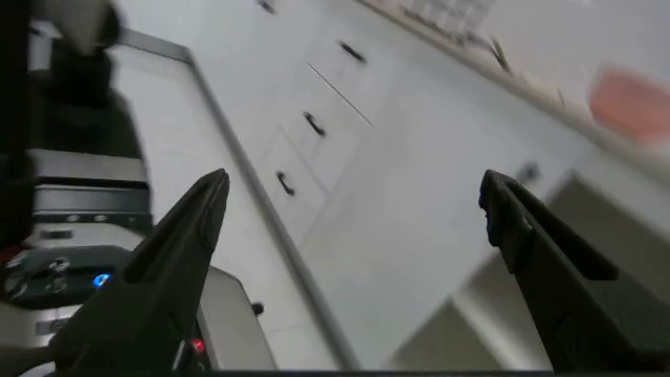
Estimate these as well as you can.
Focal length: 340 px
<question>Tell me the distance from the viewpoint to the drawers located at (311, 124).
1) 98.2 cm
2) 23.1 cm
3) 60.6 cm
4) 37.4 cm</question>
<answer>1</answer>
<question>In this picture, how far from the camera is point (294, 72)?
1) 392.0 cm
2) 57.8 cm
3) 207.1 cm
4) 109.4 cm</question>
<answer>4</answer>
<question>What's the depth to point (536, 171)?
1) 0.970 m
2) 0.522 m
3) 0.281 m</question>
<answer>2</answer>
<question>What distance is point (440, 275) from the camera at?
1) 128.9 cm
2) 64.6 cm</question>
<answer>2</answer>
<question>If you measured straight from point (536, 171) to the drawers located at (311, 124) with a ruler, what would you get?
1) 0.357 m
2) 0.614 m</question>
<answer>2</answer>
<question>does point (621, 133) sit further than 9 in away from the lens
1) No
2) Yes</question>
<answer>2</answer>
